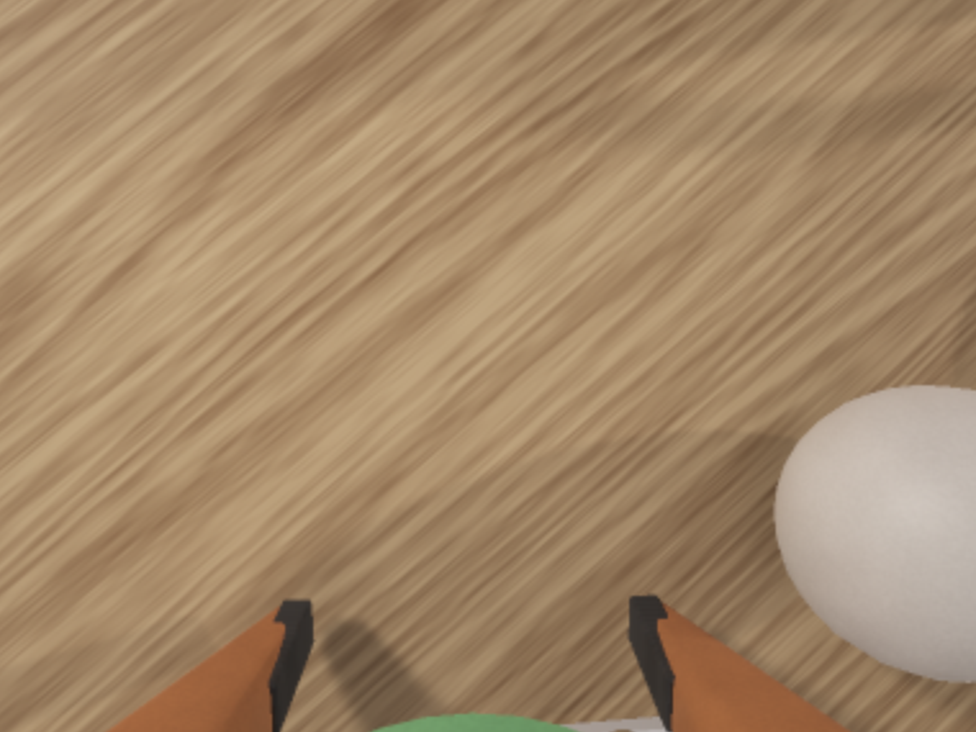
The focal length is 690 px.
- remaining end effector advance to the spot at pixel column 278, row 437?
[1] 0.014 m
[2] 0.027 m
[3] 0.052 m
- 1
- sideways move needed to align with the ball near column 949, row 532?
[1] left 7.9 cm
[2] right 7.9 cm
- 2
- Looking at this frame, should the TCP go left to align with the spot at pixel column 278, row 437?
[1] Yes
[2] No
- 1
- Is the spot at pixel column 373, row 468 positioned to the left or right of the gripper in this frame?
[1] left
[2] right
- 1
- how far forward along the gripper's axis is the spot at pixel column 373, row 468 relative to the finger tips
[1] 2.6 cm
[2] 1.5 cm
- 2
